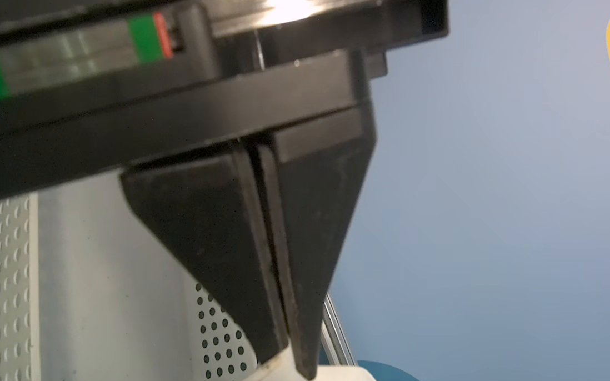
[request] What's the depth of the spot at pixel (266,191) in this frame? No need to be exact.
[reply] About 8 centimetres.
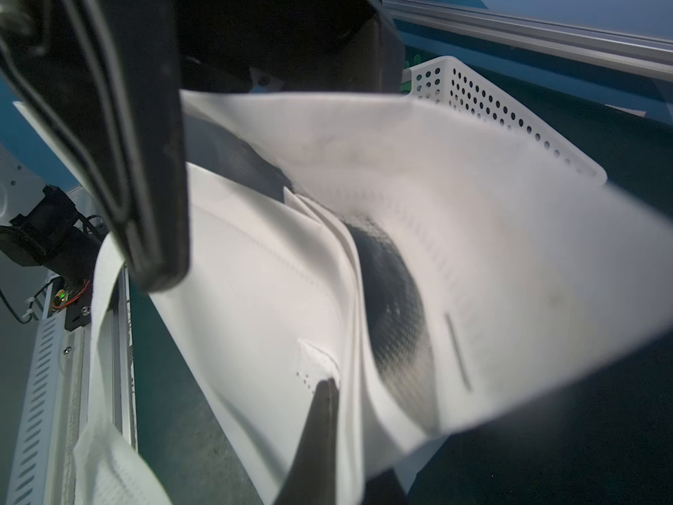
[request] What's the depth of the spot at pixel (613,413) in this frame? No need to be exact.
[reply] About 24 centimetres.
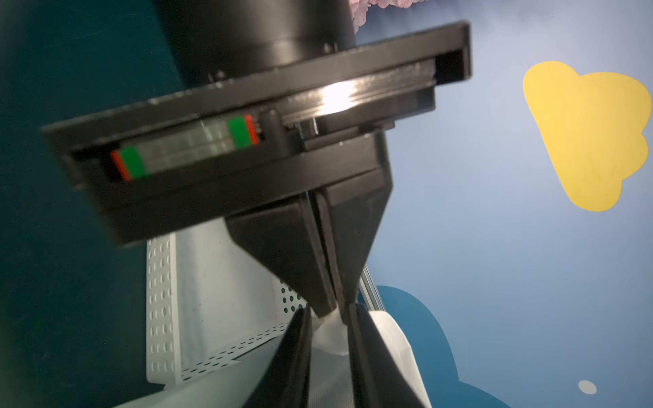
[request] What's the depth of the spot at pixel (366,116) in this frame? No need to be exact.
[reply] About 7 centimetres.
